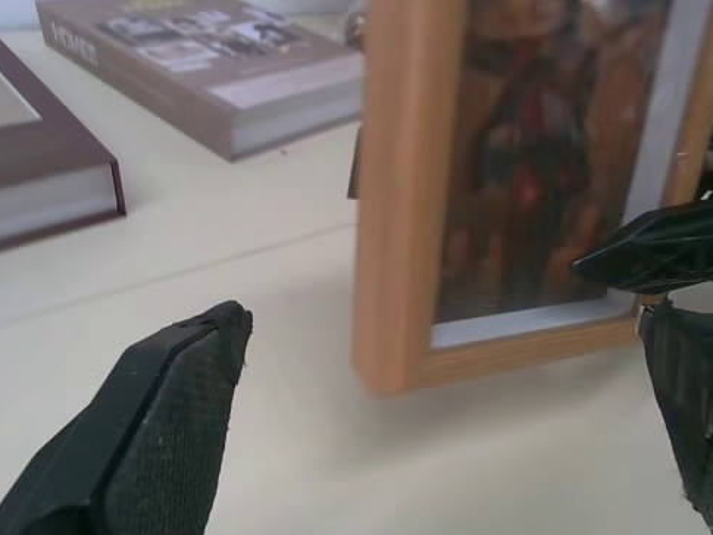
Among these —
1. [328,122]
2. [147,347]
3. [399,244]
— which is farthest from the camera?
[328,122]

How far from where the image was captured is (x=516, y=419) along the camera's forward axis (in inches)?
8.89

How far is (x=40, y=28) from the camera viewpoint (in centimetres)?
52.2

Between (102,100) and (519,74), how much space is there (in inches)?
14.31

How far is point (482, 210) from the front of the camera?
6.61 inches

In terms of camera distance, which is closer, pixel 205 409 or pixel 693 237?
pixel 205 409

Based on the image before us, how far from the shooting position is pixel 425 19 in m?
0.129

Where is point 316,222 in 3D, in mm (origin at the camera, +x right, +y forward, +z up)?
(-22, 333, 26)

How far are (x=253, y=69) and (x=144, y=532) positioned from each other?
39.4 cm

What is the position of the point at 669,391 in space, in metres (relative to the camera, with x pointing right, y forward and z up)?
(0.050, 0.089, -0.020)

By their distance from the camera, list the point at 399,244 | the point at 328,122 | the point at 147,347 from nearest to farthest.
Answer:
the point at 147,347 < the point at 399,244 < the point at 328,122

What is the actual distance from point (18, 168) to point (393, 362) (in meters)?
0.223

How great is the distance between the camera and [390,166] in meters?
0.147

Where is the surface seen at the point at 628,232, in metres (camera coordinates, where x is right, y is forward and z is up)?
(0.086, 0.177, 0.011)

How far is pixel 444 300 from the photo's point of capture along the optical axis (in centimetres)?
17.5

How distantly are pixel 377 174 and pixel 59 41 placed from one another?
0.437 metres

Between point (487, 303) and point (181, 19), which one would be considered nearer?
point (487, 303)

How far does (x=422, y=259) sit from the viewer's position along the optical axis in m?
0.156

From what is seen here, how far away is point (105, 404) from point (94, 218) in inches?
10.56

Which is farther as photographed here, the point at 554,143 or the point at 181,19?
the point at 181,19

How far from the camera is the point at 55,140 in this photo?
1.018 feet

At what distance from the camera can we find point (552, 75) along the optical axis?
159 mm

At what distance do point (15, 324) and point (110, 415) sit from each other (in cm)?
21.8
